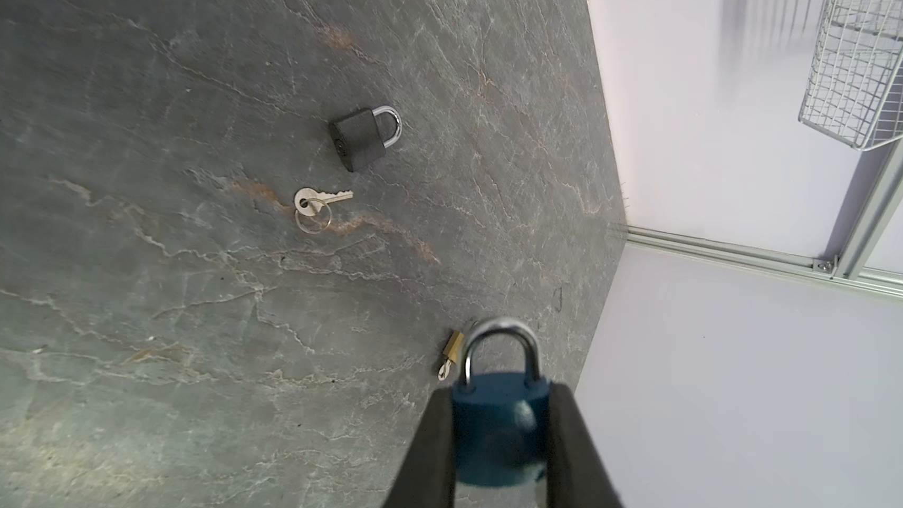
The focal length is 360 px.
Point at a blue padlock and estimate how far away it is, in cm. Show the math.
Location: (501, 403)
Endpoints: (452, 402), (548, 402)
Apparent span = 548 - 452 = 96 px
True span: about 2.2 cm
Depth = focal length * true span / apparent span = 360 * 2.2 / 96 = 8.3 cm
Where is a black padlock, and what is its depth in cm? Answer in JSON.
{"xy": [361, 146], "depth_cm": 23.4}
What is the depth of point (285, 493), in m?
0.236
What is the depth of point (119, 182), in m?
0.155
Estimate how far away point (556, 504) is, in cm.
6.0
